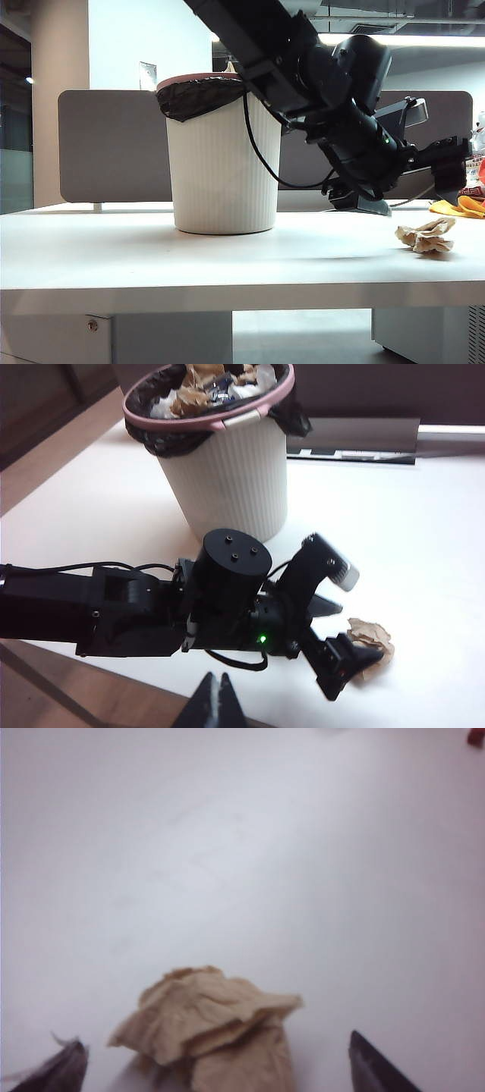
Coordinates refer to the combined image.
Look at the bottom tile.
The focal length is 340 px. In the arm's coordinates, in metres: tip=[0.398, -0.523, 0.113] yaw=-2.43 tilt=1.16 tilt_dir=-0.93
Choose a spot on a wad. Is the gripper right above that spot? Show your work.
Wad: at (212, 1020)
Where the gripper would land: (206, 1071)
Offset right in the image ≈ 0.000 m
Offset up in the image ≈ 0.016 m
Image right, in the arm's axes = (cos(yaw), sin(yaw)) = (cos(-2.43), sin(-2.43)) = (-0.757, -0.653)
Image up, in the arm's axes = (-sin(yaw), cos(yaw)) = (0.653, -0.757)
Move = offset right · image right + offset up · image up = 0.000 · (-0.757, -0.653) + 0.016 · (0.653, -0.757) = (0.010, -0.012) m
New position = tip + move = (0.398, -0.523) + (0.010, -0.012) = (0.408, -0.535) m
Length of the move = √(0.010² + (-0.012)²) = 0.016 m
Lined up (within 0.02 m)? 0.016 < 0.02, so yes
